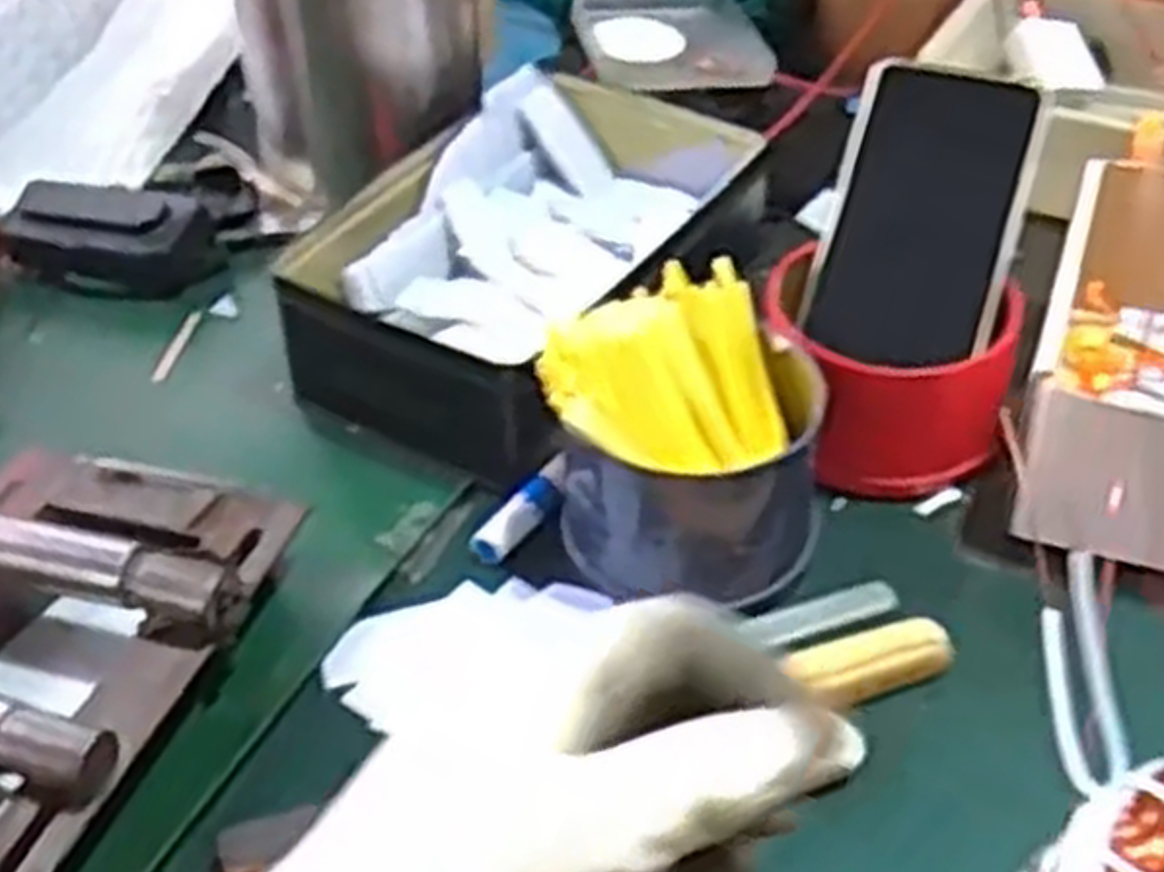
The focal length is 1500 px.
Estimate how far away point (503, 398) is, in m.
0.670
